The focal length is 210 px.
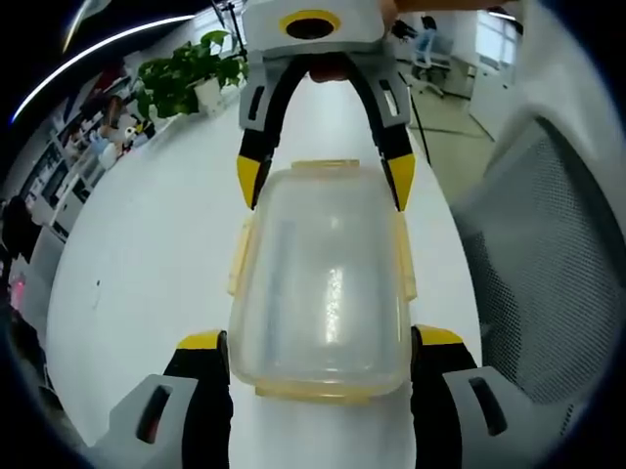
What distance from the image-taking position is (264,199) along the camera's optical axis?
0.228 metres

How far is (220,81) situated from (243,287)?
62.2 centimetres

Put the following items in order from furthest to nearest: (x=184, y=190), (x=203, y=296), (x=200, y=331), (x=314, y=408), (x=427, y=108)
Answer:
(x=427, y=108) → (x=184, y=190) → (x=203, y=296) → (x=200, y=331) → (x=314, y=408)

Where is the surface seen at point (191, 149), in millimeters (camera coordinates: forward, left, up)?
(397, 303, 206)

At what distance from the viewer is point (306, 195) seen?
239 millimetres

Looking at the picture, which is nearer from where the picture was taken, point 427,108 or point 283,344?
point 283,344

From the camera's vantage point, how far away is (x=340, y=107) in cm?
39.9

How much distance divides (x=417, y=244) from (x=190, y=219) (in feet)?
0.998

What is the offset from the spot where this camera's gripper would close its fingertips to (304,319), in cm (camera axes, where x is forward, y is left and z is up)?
(5.3, 1.0, -2.5)

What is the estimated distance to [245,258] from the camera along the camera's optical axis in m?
0.182

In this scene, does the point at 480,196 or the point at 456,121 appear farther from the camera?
the point at 456,121

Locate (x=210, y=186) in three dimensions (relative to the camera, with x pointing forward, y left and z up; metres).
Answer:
(0.300, 0.175, 0.080)

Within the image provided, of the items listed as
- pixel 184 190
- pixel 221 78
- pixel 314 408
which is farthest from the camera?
pixel 221 78

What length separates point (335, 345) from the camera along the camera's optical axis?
0.523ft

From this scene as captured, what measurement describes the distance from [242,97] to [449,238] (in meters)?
0.250

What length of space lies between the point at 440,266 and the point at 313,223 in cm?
14.7

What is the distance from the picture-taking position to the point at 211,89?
0.429 m

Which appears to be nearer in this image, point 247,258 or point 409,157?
point 409,157

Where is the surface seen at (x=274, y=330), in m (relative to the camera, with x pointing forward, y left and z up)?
(0.171, 0.040, -0.086)

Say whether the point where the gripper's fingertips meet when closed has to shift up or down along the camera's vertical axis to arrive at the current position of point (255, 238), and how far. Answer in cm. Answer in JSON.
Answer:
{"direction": "up", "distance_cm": 4.7}

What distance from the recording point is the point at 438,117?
70.41 inches

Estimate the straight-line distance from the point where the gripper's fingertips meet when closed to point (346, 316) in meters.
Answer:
0.062

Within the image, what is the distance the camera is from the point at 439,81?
83.51 inches

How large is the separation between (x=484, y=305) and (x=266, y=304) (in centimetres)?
24.3

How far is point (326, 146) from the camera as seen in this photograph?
12.46 inches

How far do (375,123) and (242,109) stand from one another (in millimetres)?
101

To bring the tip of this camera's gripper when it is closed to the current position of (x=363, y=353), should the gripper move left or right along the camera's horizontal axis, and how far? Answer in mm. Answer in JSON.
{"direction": "right", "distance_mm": 40}
